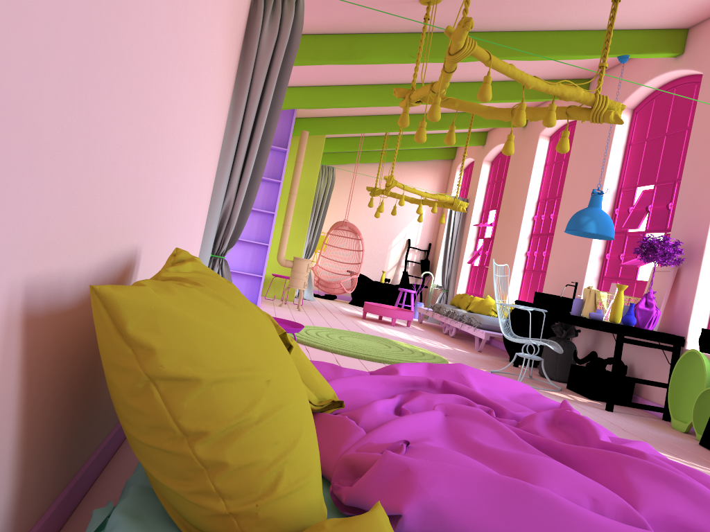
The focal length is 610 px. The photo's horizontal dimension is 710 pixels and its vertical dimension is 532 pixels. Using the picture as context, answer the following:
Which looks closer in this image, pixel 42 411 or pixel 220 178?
pixel 42 411

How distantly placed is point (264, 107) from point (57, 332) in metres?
3.26

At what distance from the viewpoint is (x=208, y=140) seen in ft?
11.4

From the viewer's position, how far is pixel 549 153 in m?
10.1

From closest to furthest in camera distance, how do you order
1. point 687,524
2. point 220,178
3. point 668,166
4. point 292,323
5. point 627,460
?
point 687,524 → point 627,460 → point 292,323 → point 220,178 → point 668,166

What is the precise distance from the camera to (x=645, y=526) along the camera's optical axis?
171 centimetres

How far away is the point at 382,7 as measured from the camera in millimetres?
5541

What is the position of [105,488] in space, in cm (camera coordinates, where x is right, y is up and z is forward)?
(-82, -71, 203)

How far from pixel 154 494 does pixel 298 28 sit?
3.72m

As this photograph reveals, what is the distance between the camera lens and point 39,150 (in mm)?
1077

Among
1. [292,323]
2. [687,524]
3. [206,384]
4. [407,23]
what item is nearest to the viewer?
[206,384]

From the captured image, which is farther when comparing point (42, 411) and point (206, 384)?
point (42, 411)

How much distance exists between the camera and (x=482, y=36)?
639cm

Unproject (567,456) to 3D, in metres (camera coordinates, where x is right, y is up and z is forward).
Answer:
(0.71, -0.61, 2.05)

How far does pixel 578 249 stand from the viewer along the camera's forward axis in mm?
8166

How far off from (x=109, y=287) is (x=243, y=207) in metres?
3.39

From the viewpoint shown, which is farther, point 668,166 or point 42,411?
point 668,166

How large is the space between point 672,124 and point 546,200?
295 cm

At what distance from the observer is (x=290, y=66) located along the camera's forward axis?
444 cm

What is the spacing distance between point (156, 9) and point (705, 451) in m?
4.87

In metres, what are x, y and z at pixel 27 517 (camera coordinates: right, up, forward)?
(-0.76, -0.57, 1.43)

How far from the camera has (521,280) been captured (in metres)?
10.2

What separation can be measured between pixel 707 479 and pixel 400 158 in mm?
12919
